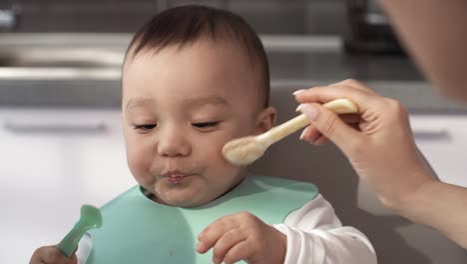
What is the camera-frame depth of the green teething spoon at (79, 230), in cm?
85.3
